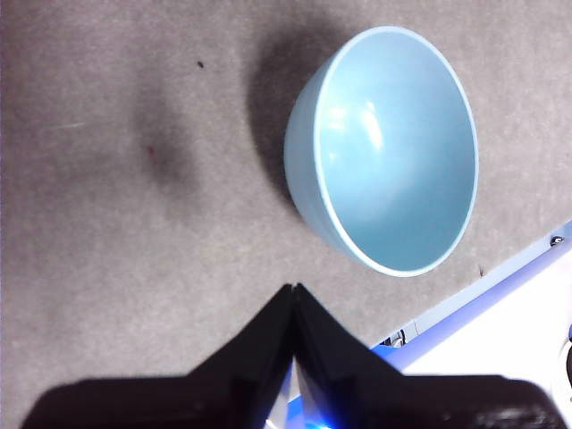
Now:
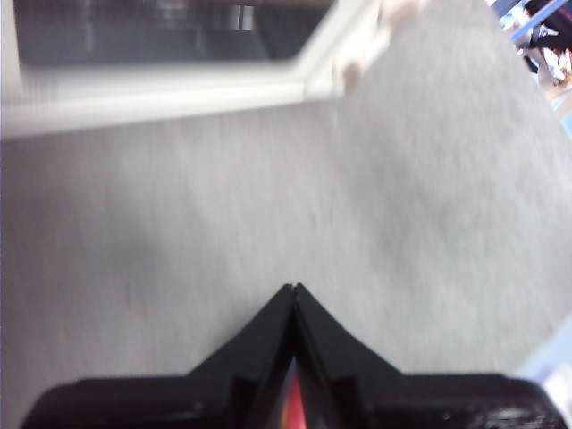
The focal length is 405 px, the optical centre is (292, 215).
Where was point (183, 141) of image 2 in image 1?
out of view
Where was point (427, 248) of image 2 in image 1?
[517, 64]
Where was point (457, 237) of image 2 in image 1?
[546, 67]
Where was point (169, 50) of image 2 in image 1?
out of view
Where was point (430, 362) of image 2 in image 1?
[488, 193]
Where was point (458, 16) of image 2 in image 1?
out of view
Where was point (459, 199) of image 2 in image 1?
[558, 25]
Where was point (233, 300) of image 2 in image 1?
[294, 17]
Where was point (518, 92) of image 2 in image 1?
out of view
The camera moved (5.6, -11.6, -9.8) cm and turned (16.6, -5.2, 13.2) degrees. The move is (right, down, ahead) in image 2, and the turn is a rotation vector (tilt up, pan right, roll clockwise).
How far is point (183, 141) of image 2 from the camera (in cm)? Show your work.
Same point in image 1: out of view, so can't triangulate
Depth: about 38.3 cm
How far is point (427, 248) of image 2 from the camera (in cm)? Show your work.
Same point in image 1: (517, 64)
Lens distortion: small
Corrected for the turn = (517, 64) rotated by (-16.6, 5.2, -13.2) degrees = (520, 134)
Shift in y = 134 - 248 = -114 px
Pixels from centre = 134 - 215 = -81 px
Depth = (focal length * move down - pixels from centre * move ahead) / shift = (405 * (-11.6) - (-81) * (-9.8)) / (-114) = (-4698 - 793.8) / (-114) = -5491.8 / (-114) = 48.2 cm
